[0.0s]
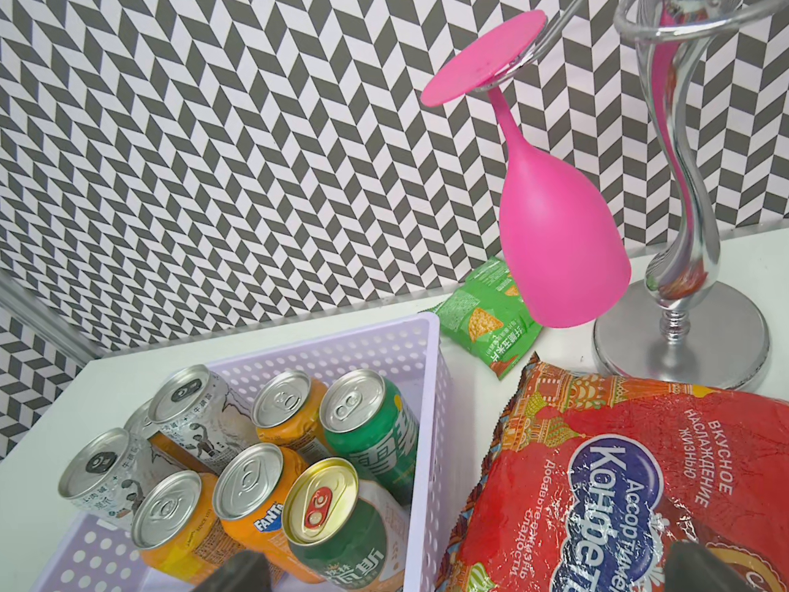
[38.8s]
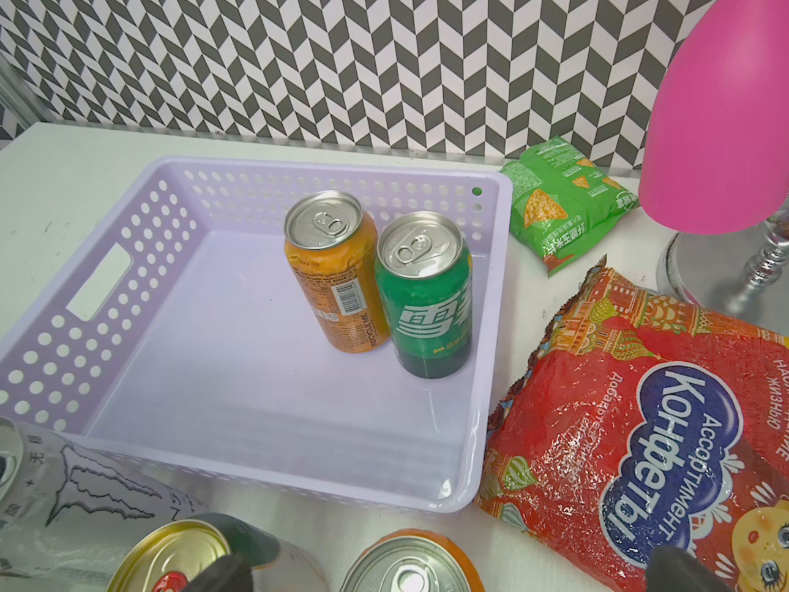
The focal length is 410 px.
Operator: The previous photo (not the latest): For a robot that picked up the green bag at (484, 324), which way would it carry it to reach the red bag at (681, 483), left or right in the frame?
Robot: right
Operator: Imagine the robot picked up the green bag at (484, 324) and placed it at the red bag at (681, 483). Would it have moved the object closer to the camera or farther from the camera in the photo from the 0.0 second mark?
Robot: closer
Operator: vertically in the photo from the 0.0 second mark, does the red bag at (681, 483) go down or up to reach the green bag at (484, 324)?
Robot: up
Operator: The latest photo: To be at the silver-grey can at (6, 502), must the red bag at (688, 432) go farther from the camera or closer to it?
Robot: closer
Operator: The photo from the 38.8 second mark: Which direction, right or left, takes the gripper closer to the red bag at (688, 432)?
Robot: right
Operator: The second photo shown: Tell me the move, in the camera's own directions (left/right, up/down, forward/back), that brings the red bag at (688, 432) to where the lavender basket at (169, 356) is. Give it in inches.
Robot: left: 15.4, up: 1.5, forward: 4.3
